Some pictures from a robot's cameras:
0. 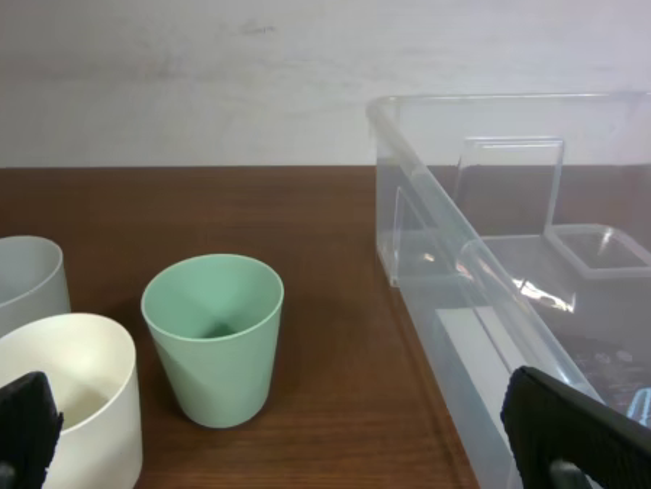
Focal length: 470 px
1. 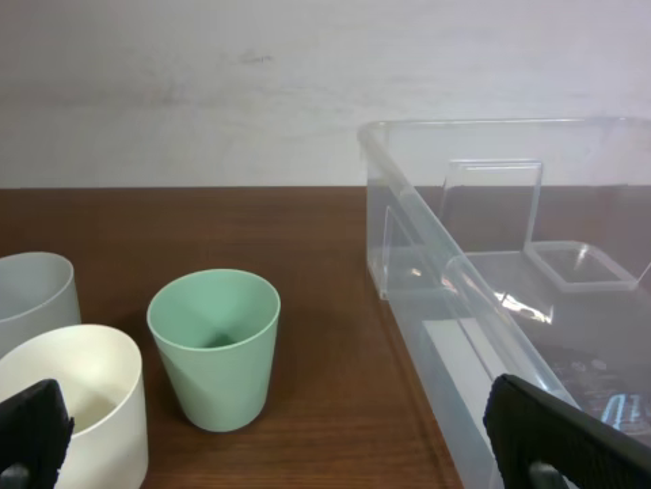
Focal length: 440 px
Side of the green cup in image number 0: left.
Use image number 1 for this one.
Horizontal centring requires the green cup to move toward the right.
